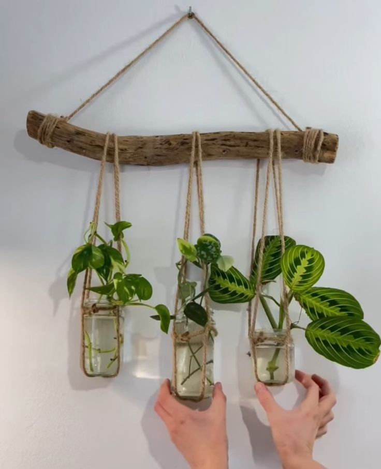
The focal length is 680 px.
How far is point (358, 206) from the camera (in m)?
1.040
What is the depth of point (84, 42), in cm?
110.8
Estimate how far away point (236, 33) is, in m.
1.082
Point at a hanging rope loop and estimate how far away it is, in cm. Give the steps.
Location: (186, 231)
Edges: (194, 132), (199, 398)
Apparent size = sqrt((199 - 194)^2 + (398 - 132)^2) = 266 px
Real size ≈ 38.3 cm
Distance = focal length * real size / apparent size = 680 * 38.3 / 266 = 97.9 cm
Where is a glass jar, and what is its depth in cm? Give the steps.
Location: (192, 361)
Edges: (189, 319), (195, 400)
Apparent size = sqrt((195 - 189)^2 + (400 - 319)^2) = 81 px
Real size ≈ 11.4 cm
Distance = focal length * real size / apparent size = 680 * 11.4 / 81 = 95.7 cm
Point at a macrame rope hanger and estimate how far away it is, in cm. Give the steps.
Location: (308, 134)
Edges: (45, 116), (322, 132)
Apparent size = sqrt((322 - 45)^2 + (132 - 116)^2) = 277 px
Real size ≈ 41.6 cm
Distance = focal length * real size / apparent size = 680 * 41.6 / 277 = 102.1 cm
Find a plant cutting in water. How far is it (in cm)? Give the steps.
Location: (194, 309)
Edges: (188, 392), (215, 237)
Apparent size = sqrt((215 - 188)^2 + (392 - 237)^2) = 157 px
Real size ≈ 22.2 cm
Distance = focal length * real size / apparent size = 680 * 22.2 / 157 = 96.2 cm
